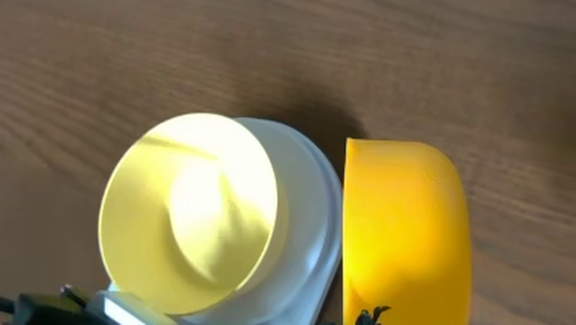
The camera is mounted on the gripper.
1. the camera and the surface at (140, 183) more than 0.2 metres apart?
yep
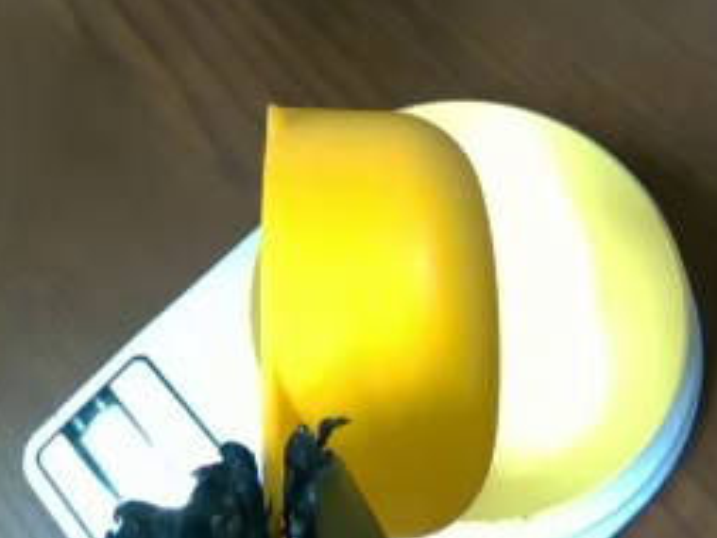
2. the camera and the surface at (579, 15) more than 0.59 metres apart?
nope
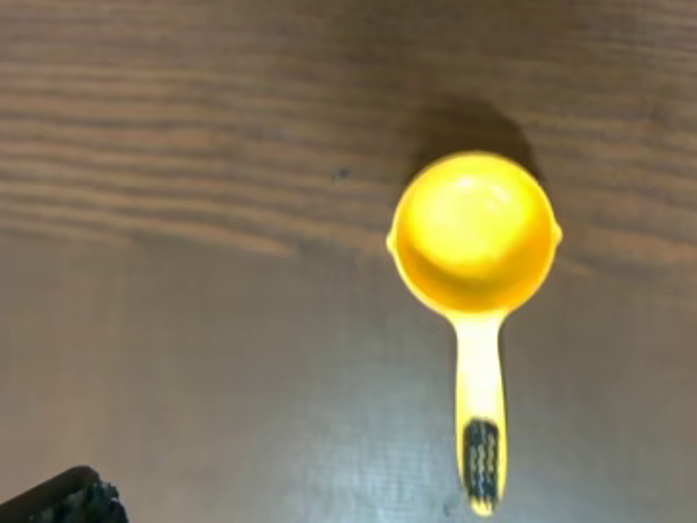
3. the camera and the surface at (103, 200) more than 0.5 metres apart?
nope
